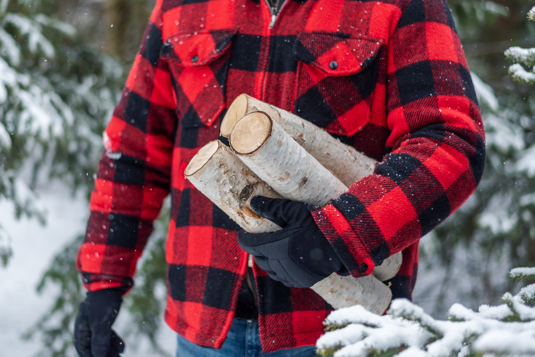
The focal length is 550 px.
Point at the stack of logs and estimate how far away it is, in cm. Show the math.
Pixel: (291, 177)
Endpoints: (224, 115), (390, 300)
Size in pixels = √((390 − 224)² + (300 − 115)²) = 249 px
Real size ≈ 41.1 cm
Distance from the camera = focal length × real size / size in pixels = 550 × 41.1 / 249 = 90.8 cm
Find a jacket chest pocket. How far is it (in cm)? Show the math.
Pixel: (335, 80)
Endpoints: (334, 33), (338, 134)
Size in pixels = √((338 − 334)² + (134 − 33)²) = 101 px
Real size ≈ 19.2 cm
Distance from the camera = focal length × real size / size in pixels = 550 × 19.2 / 101 = 104.6 cm
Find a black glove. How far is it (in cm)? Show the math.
Pixel: (291, 244)
Endpoints: (251, 205), (324, 277)
Size in pixels = √((324 − 251)² + (277 − 205)²) = 103 px
Real size ≈ 16.5 cm
Distance from the camera = focal length × real size / size in pixels = 550 × 16.5 / 103 = 88.1 cm
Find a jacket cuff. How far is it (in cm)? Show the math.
Pixel: (344, 240)
Endpoints: (320, 207), (368, 274)
Size in pixels = √((368 − 320)² + (274 − 207)²) = 82 px
Real size ≈ 12.9 cm
Distance from the camera = focal length × real size / size in pixels = 550 × 12.9 / 82 = 86.5 cm
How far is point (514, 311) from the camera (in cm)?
68.8
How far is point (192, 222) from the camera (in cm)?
114.7
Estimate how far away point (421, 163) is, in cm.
88.9
